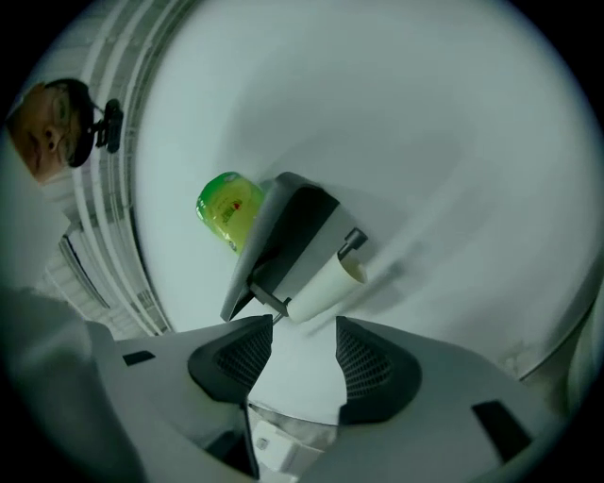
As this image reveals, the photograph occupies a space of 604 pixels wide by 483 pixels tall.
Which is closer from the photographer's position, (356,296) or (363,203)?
(363,203)

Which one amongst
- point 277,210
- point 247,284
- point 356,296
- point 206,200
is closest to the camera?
point 277,210

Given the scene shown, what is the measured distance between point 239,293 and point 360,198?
8.49 inches

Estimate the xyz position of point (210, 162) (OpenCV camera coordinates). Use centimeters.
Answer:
(-19.8, -17.1, 25.2)

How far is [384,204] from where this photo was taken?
0.167 m

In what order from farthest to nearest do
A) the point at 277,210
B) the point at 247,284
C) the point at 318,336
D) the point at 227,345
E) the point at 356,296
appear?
1. the point at 318,336
2. the point at 356,296
3. the point at 247,284
4. the point at 277,210
5. the point at 227,345

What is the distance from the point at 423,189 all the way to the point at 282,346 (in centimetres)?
51.1

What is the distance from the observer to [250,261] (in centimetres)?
15.6

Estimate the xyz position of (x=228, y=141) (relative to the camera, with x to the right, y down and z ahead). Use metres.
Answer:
(-0.141, -0.192, 0.219)

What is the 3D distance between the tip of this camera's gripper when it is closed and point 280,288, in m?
0.189

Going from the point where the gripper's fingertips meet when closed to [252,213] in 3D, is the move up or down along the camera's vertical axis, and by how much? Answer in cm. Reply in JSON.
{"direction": "up", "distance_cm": 8.7}

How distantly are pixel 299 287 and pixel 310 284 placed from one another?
117mm

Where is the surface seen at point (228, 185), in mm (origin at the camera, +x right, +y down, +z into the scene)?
(-97, -74, 167)

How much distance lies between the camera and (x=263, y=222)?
0.431 feet

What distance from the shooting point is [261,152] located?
0.205m

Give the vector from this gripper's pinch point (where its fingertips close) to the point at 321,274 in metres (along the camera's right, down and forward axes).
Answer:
(0.026, -0.020, 0.039)

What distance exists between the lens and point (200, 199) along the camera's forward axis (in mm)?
163

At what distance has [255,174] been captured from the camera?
0.732 feet

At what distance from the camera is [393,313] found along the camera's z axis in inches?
8.32

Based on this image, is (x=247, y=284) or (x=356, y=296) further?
(x=356, y=296)

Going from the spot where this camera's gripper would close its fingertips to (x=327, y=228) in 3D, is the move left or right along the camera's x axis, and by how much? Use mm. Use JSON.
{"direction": "right", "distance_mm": 43}

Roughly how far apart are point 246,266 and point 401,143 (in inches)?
9.47

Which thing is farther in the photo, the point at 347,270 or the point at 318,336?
the point at 318,336

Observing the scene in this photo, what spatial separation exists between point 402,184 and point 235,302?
0.291 meters

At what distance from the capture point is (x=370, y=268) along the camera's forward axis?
0.664 ft

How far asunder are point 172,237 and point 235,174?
1.639ft

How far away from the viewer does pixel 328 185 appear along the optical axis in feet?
0.613
